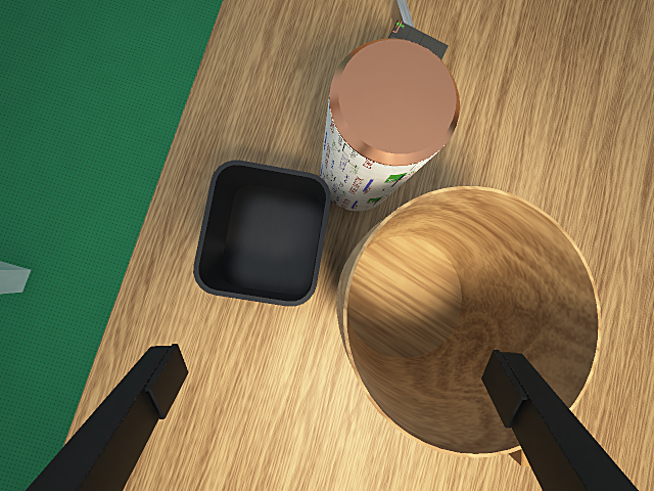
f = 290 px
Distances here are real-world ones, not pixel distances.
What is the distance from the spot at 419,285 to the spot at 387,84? about 167 mm
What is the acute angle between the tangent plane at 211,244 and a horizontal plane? about 90 deg
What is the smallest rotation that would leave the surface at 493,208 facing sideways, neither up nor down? about 1 deg
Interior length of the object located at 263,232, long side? about 88 mm
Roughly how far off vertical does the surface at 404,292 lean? about 90 deg
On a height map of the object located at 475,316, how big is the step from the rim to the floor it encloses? about 109 mm
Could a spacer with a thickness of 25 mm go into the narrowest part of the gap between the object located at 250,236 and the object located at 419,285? no
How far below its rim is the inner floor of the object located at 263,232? about 49 mm
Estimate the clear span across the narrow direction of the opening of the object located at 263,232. about 77 mm
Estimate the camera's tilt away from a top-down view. about 6 deg
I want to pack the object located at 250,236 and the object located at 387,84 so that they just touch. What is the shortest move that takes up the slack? about 5 mm
